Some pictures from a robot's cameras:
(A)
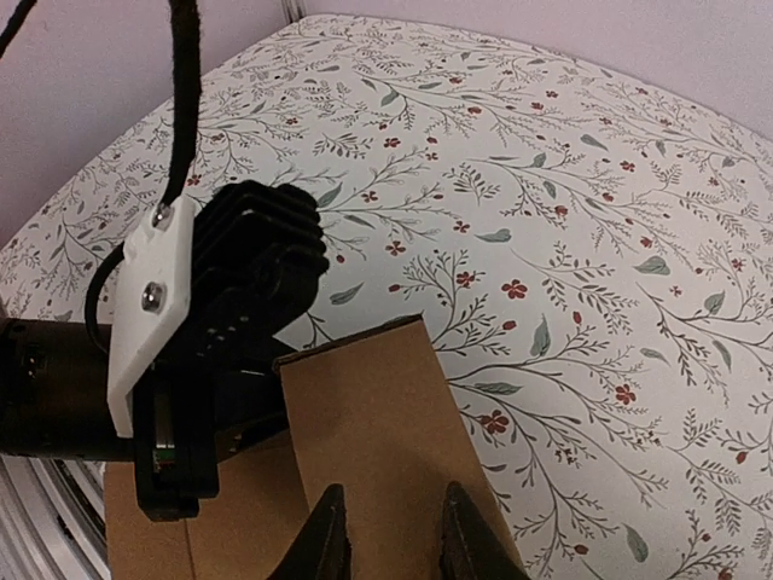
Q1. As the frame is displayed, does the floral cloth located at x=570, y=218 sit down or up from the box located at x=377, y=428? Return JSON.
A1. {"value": "up"}

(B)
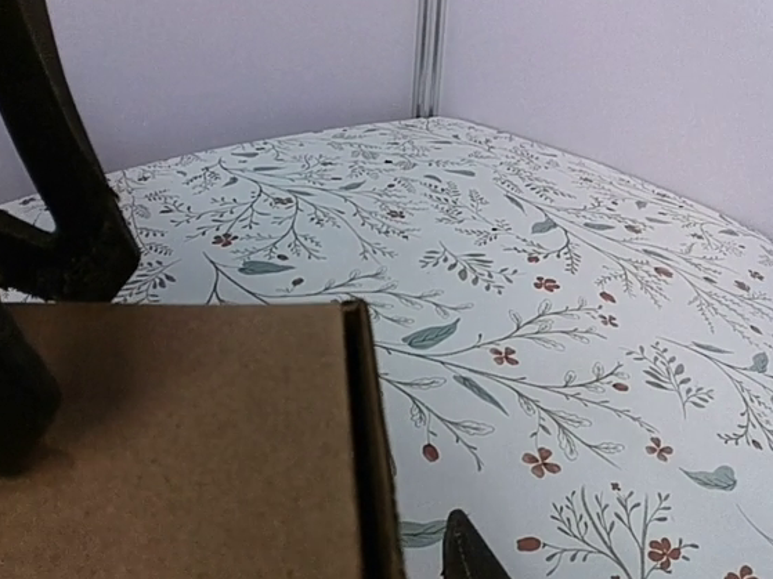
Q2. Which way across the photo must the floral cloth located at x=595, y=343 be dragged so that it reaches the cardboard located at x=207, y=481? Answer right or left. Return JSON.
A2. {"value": "left"}

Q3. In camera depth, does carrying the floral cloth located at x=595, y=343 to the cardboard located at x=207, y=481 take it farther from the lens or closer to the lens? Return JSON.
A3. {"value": "closer"}

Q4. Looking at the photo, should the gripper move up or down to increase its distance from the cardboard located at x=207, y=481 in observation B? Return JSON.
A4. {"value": "down"}

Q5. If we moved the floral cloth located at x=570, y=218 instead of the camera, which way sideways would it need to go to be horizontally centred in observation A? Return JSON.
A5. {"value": "left"}

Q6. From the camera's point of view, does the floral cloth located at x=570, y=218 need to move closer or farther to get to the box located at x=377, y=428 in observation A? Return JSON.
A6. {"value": "closer"}

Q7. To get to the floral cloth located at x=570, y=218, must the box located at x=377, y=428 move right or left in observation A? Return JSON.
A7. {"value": "right"}

